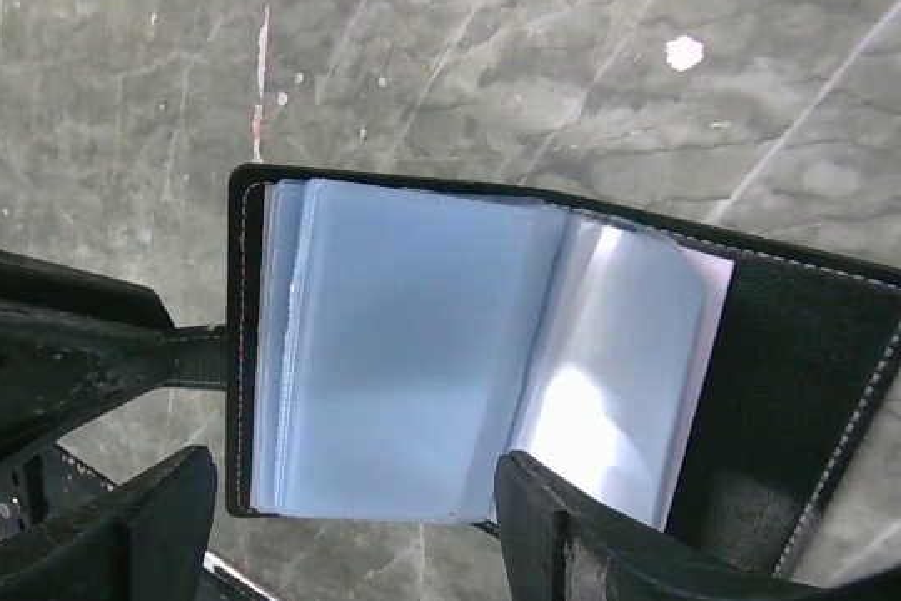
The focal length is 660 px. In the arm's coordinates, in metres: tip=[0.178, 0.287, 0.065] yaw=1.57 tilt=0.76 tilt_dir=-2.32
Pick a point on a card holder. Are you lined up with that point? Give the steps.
Card holder: at (417, 369)
Spot straight below the gripper: (432, 409)
Offset right in the picture: about -0.004 m
Offset up in the picture: about 0.011 m
Picture right, in the arm's axes = (cos(yaw), sin(yaw)) = (cos(1.57), sin(1.57)) = (0.001, 1.000)
Picture up, in the arm's axes = (-sin(yaw), cos(yaw)) = (-1.000, 0.001)
Move = offset right * picture right + offset up * picture up = -0.004 * (0.001, 1.000) + 0.011 * (-1.000, 0.001) = (-0.011, -0.004) m
Target = tip + move = (0.178, 0.287) + (-0.011, -0.004) = (0.167, 0.283) m
Distance to move = sqrt((-0.011)^2 + (-0.004)^2) = 0.012 m
Lined up (within 0.02 m)? 0.012 < 0.02, so yes
